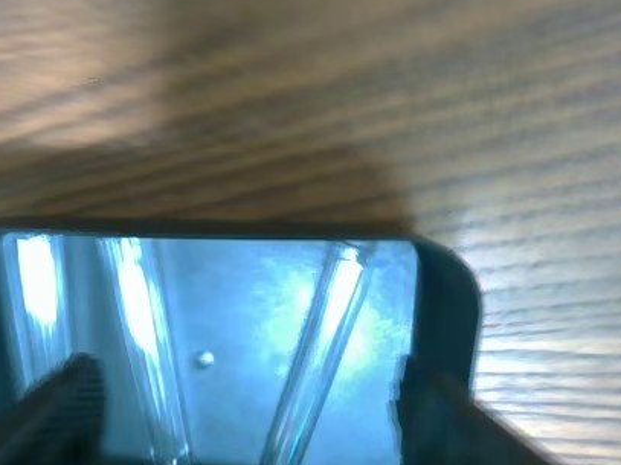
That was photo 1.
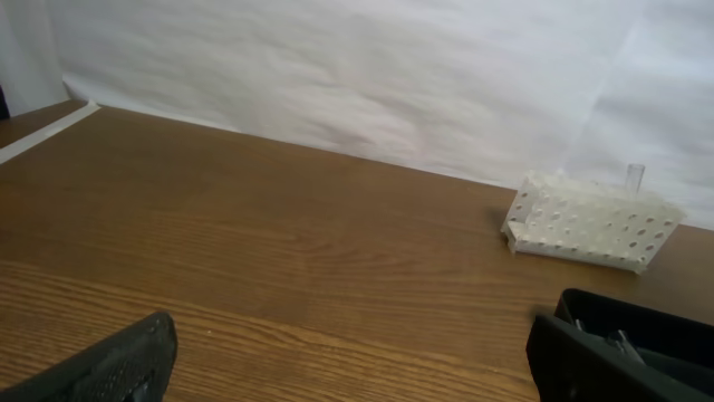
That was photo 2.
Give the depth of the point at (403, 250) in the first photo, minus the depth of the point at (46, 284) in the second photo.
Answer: -12.0 cm
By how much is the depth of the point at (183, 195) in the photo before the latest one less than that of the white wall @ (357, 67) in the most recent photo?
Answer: 38.6 cm
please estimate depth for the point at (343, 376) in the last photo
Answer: 27.5 cm
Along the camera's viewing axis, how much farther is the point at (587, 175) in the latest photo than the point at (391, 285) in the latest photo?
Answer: 23.1 cm
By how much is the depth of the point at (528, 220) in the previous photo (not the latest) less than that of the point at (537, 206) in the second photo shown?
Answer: 25.4 cm
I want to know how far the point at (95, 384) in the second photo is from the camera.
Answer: 7.0 cm
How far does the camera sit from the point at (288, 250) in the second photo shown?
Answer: 39.1 cm
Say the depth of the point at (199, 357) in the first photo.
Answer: 19.8 cm
